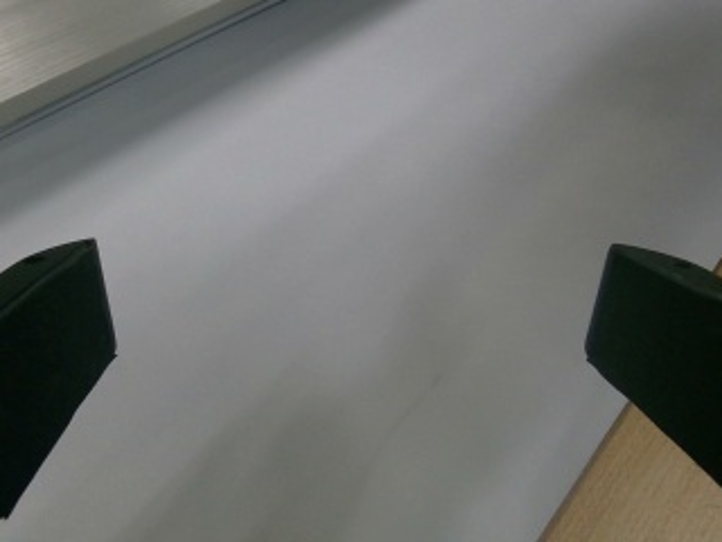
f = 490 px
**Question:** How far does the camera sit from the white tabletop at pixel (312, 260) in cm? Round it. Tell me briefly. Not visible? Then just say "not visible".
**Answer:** It's roughly 17cm from the lens.

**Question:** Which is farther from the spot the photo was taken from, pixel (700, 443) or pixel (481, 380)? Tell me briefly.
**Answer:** Pixel (481, 380) is more distant.

